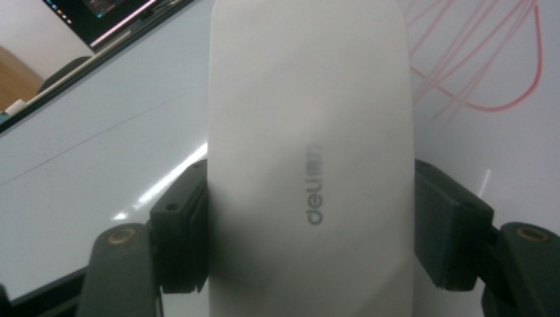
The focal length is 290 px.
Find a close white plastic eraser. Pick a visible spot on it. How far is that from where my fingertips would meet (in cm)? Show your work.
Where the fingertips would meet: pixel (306, 174), depth ≈ 11.2 cm
Close white plastic eraser: pixel (312, 148), depth ≈ 8.5 cm
Ahead = object depth − fingertip depth = 8.5 − 11.2 = -2.7 cm
Right of the fingertips ≈ -0.1 cm
Down from the fingertips ≈ -0.9 cm
Distance = √(ahead² + right² + down²) = √((-2.7)² + (-0.1)² + (-0.9)²) = 2.8 cm
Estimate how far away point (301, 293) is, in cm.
8.3
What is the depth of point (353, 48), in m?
0.087
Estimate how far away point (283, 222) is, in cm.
8.3
